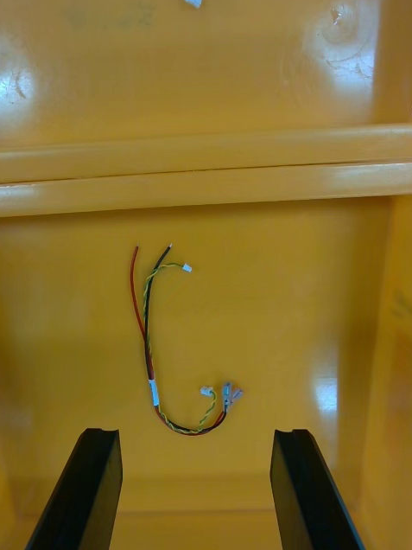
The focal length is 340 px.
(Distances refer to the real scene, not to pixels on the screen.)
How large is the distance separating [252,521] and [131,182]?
0.303m

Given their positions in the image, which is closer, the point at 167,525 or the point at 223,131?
the point at 223,131

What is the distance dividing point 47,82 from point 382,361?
28.9 centimetres

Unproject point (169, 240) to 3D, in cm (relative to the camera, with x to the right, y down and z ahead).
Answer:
(-2.4, -2.3, 22.7)

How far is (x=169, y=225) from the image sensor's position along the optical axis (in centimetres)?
22.4

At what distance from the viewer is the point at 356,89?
202 millimetres

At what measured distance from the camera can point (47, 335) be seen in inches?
9.74

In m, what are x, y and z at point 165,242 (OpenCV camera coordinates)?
(-0.027, -0.022, 0.227)

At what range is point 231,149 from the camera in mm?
151

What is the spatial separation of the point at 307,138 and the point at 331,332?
5.87 inches

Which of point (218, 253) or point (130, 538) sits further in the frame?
point (130, 538)

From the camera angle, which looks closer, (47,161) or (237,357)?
(47,161)

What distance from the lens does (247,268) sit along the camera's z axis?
234 millimetres

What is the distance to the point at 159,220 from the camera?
0.223 metres

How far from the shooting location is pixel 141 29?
0.190m

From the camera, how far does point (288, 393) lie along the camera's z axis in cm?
26.5

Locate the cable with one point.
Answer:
[148,353]

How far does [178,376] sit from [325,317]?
0.383ft
